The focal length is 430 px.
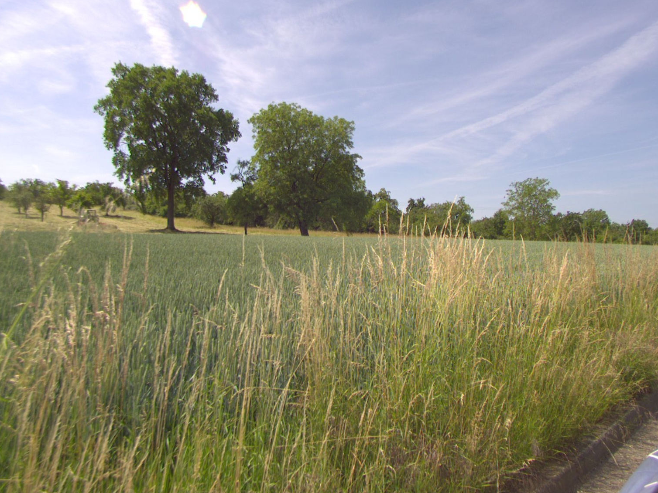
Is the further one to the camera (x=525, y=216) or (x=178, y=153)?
(x=525, y=216)

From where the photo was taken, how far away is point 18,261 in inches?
266

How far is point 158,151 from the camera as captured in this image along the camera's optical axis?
50.3 metres

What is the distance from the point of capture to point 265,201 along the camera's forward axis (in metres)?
48.8

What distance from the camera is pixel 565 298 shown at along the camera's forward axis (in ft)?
14.4

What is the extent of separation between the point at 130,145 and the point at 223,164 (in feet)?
41.0

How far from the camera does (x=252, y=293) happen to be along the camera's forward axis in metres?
4.40

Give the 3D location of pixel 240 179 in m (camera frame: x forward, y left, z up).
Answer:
(50.45, 10.40, 7.56)

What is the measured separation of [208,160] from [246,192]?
7.08 metres

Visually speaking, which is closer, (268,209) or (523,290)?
(523,290)

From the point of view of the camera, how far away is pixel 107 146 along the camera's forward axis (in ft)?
175

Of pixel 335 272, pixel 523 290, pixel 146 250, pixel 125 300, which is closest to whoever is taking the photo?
pixel 125 300

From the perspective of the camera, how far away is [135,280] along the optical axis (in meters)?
5.36

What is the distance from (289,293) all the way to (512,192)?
80619 millimetres

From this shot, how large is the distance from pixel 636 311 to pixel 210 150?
158 feet

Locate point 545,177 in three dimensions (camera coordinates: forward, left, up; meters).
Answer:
(74.66, -36.65, 11.35)

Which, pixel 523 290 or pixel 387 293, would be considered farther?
pixel 523 290

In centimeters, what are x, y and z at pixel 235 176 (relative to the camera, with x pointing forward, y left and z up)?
(4903, 1068, 768)

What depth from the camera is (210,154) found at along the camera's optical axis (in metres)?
50.8

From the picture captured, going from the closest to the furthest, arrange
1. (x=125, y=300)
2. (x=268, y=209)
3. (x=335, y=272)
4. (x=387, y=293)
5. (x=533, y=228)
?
(x=125, y=300)
(x=387, y=293)
(x=335, y=272)
(x=268, y=209)
(x=533, y=228)

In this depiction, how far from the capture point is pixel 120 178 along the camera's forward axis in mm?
52180

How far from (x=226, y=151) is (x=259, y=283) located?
2116 inches

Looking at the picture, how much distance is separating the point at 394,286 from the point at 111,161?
183 feet
